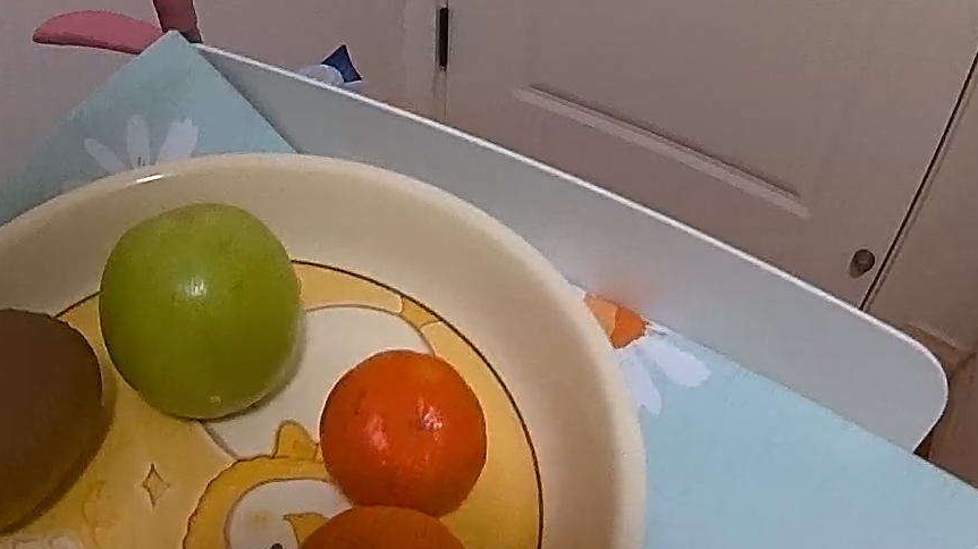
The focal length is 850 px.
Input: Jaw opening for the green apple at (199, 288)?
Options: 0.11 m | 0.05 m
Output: 0.05 m
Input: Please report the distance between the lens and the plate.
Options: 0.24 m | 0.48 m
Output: 0.24 m
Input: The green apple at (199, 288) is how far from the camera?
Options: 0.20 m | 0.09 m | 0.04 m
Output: 0.20 m
